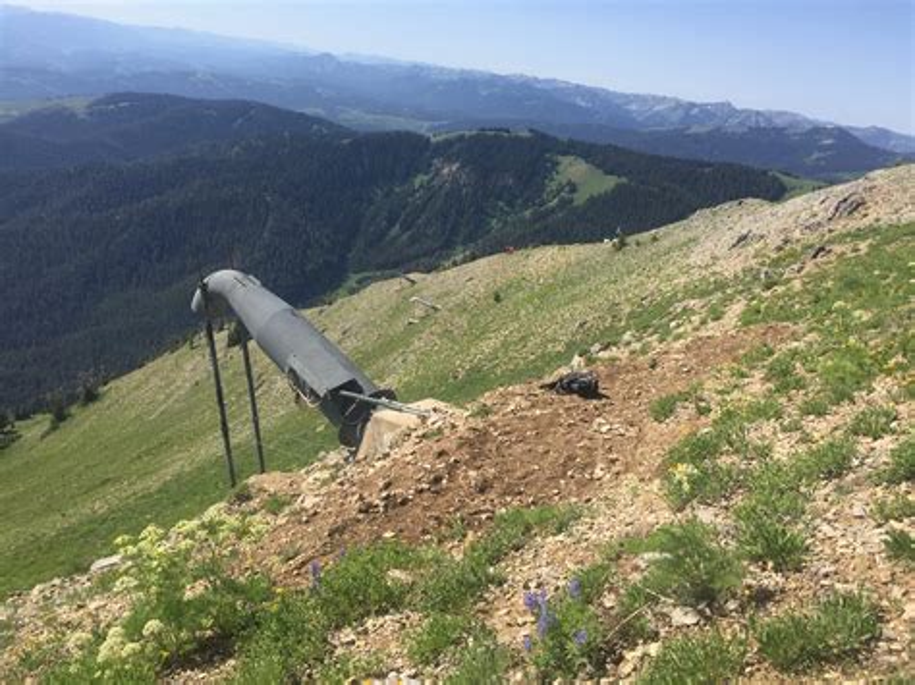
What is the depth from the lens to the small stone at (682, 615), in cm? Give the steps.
Edges: (669, 617), (700, 615)
Real span across the view ≈ 31.1 cm
Span in pixels = sqrt((700 - 669)^2 + (617 - 615)^2) = 31 px
Focal length ≈ 770 px
Depth = focal length * real span / span in pixels = 770 * 31.1 / 31 = 772.5 cm
